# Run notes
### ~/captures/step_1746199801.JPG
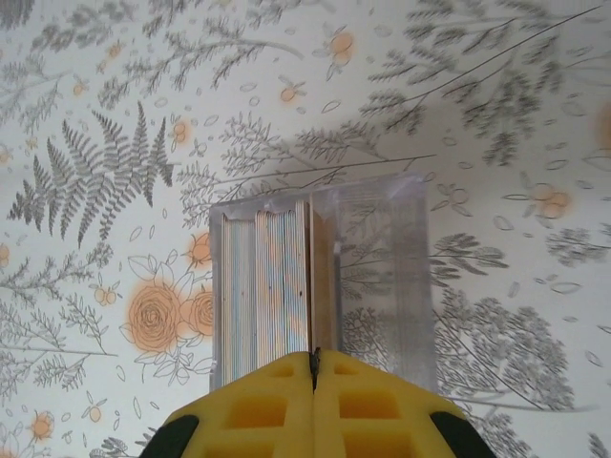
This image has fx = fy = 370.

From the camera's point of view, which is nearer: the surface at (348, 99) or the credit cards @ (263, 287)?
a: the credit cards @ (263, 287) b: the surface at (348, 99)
a: the credit cards @ (263, 287)

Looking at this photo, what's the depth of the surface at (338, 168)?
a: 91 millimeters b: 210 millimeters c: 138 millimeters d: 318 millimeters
b: 210 millimeters

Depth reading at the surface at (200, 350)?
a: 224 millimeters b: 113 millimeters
a: 224 millimeters

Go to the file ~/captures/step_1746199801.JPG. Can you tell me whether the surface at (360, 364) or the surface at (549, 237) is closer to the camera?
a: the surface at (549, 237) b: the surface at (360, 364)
b: the surface at (360, 364)

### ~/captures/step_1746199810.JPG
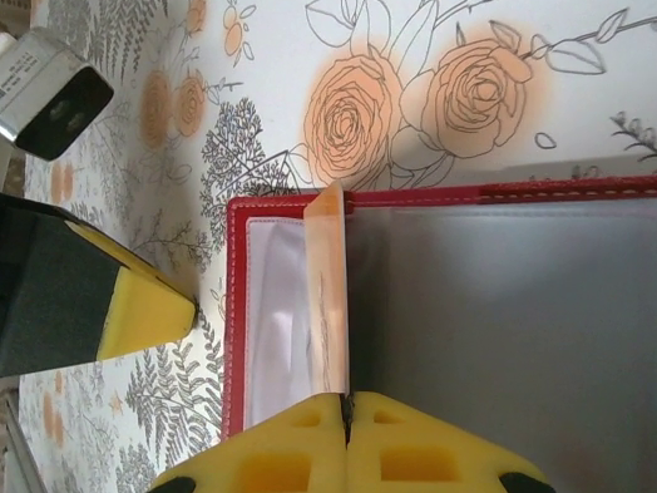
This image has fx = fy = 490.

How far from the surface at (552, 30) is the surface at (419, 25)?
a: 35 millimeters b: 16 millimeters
a: 35 millimeters

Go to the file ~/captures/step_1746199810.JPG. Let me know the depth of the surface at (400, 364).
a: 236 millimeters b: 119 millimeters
b: 119 millimeters

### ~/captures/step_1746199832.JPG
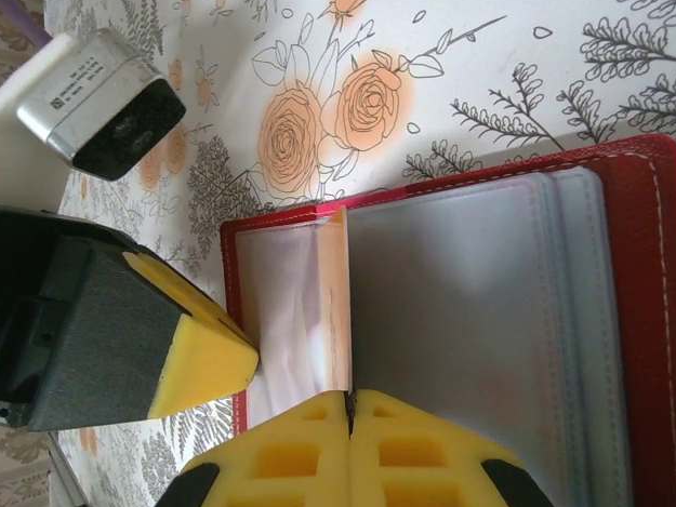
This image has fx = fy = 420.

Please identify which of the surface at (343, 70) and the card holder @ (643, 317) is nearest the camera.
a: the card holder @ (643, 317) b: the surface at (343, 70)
a: the card holder @ (643, 317)

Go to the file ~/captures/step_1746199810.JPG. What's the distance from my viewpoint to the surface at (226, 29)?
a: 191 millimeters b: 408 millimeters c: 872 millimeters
a: 191 millimeters

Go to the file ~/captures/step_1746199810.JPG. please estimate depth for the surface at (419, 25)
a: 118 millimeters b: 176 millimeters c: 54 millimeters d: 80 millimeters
a: 118 millimeters

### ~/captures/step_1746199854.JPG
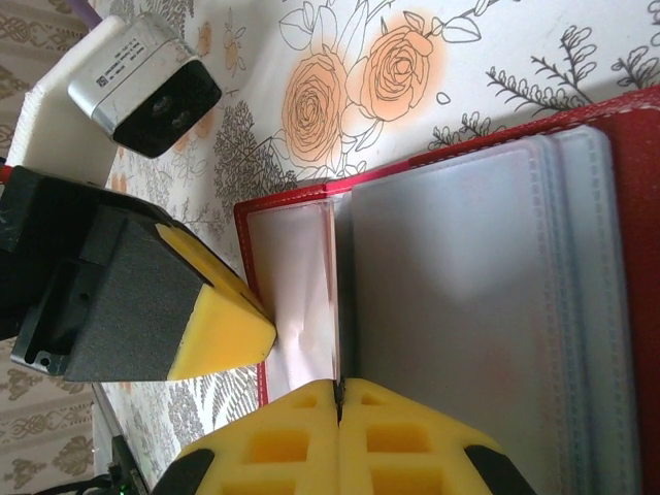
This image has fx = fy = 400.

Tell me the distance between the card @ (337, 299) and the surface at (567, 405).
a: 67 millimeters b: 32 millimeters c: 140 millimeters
a: 67 millimeters

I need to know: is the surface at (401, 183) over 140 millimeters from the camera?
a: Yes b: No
b: No

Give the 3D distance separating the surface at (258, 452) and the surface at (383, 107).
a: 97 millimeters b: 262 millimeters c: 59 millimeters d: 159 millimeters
a: 97 millimeters

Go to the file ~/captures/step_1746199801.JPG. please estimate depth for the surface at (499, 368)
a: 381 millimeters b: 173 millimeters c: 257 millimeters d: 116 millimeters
b: 173 millimeters

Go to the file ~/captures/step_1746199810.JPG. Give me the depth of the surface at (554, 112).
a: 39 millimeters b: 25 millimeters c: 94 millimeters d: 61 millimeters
c: 94 millimeters

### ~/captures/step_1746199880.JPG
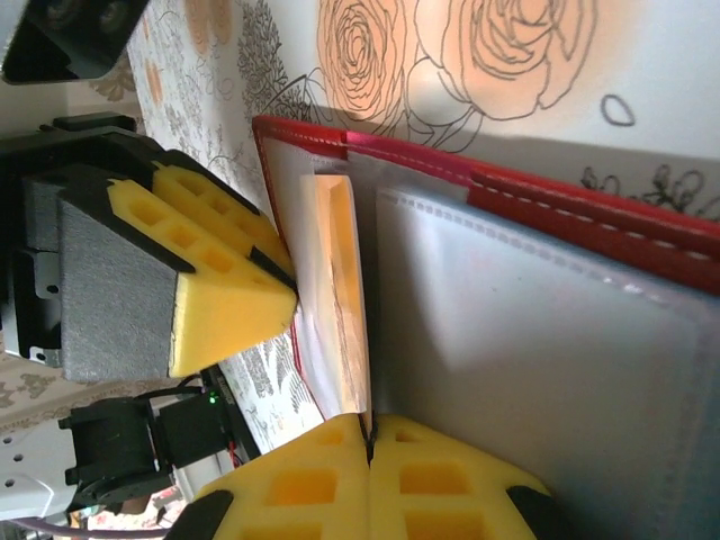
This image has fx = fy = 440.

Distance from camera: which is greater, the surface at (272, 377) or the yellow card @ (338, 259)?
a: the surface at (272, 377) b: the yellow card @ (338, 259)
a: the surface at (272, 377)

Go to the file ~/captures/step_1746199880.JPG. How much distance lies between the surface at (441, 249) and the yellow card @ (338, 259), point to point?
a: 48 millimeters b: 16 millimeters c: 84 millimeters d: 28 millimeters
d: 28 millimeters

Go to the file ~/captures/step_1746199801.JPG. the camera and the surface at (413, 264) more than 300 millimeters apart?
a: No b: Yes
a: No

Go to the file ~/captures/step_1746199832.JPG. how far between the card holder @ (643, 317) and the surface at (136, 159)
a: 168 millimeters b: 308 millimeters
a: 168 millimeters

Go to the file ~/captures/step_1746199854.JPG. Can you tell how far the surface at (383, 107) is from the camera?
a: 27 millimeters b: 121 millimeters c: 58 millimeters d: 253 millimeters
b: 121 millimeters

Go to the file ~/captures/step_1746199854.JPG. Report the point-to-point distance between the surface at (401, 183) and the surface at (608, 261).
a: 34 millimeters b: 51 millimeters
b: 51 millimeters

